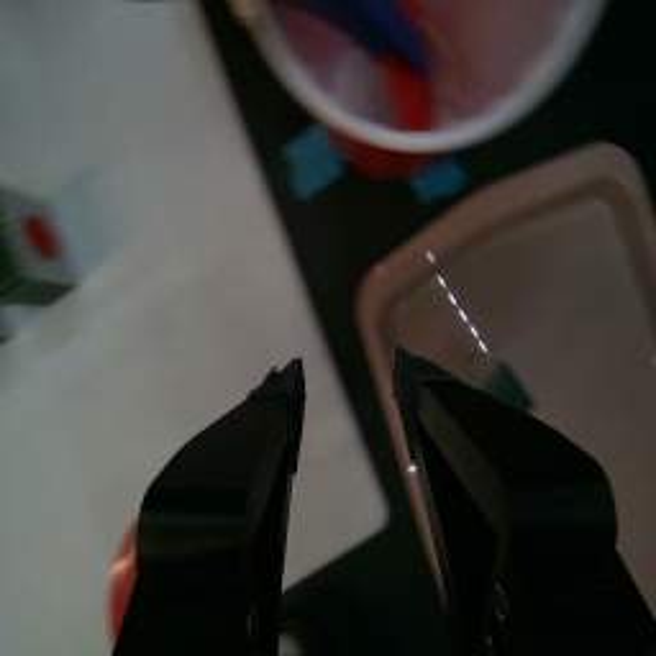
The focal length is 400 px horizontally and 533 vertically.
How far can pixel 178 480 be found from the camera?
0.077 metres

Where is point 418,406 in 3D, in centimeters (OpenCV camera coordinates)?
(2.7, 1.7, 12.1)

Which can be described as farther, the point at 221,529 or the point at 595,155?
the point at 595,155

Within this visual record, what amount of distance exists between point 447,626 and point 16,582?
0.825 feet

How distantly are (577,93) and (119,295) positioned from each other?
27.3 centimetres

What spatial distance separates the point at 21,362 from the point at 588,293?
0.329 m

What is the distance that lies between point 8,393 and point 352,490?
21.0 cm

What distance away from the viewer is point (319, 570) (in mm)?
223

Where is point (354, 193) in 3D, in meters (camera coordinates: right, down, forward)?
(0.014, -0.057, 0.225)

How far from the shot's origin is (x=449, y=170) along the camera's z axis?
0.221 meters

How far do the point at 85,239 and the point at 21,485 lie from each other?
0.117 metres

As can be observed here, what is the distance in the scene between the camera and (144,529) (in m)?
0.070

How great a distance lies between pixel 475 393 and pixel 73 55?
0.270m

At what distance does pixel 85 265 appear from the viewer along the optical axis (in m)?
0.235

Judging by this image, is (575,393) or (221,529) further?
(575,393)

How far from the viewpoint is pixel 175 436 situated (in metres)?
0.231

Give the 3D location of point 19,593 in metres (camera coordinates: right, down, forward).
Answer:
(-0.185, 0.118, 0.236)

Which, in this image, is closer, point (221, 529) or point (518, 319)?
point (221, 529)

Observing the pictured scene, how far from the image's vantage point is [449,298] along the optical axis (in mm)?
221

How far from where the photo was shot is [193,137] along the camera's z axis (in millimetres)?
231

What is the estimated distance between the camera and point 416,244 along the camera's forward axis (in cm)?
22.0
